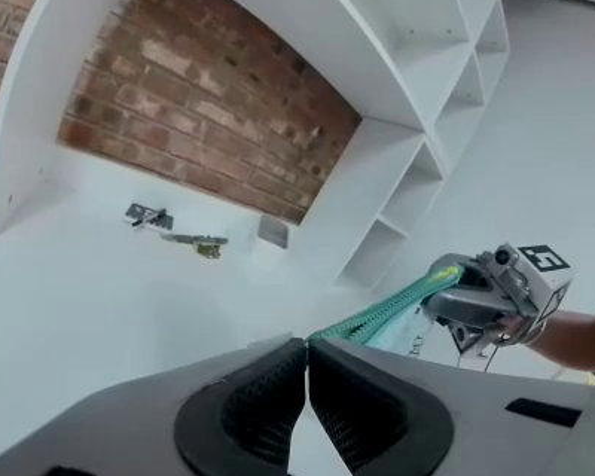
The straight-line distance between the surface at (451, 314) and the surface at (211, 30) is 26.7 in.
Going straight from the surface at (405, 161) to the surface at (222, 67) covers 20.3 in.
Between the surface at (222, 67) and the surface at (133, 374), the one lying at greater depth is the surface at (222, 67).
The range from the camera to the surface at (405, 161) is 20.9 in.
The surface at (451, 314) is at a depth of 7.1 in.
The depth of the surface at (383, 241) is 32.0 in.
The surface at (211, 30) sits 15.2 in from the camera.
